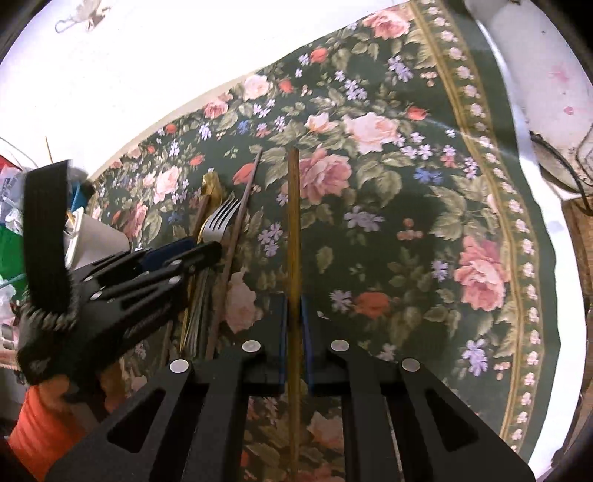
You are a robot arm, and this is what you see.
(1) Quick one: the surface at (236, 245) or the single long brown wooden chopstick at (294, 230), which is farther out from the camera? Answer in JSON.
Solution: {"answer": "surface at (236, 245)"}
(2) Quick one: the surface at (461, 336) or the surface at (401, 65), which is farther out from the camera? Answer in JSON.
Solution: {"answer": "surface at (401, 65)"}
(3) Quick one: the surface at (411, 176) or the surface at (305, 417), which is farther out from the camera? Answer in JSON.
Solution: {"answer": "surface at (411, 176)"}
